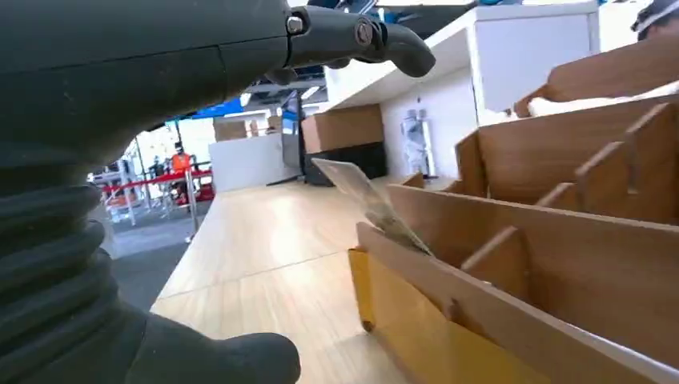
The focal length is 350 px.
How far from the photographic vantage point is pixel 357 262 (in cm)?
19.2

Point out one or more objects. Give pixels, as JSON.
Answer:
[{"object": "card", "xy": [371, 208]}]
